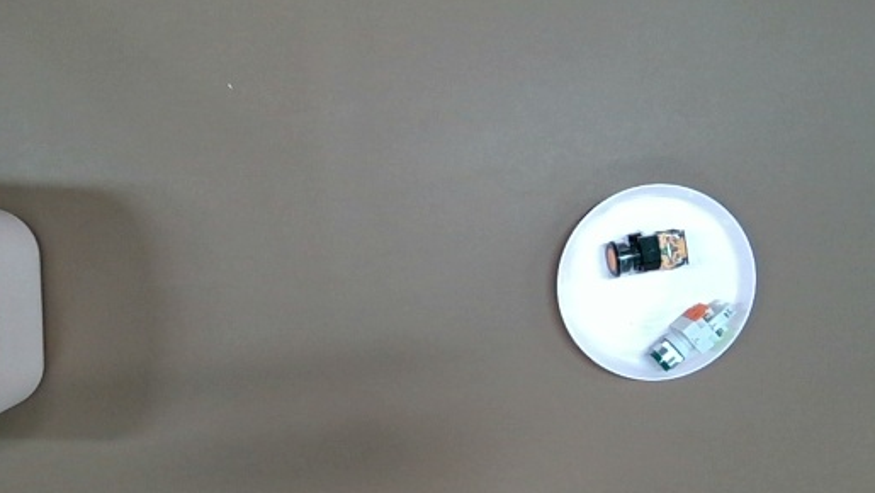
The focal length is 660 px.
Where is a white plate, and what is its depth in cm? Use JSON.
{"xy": [614, 317], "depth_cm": 63.4}
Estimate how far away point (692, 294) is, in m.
0.629
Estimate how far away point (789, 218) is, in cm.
62.1
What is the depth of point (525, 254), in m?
0.635
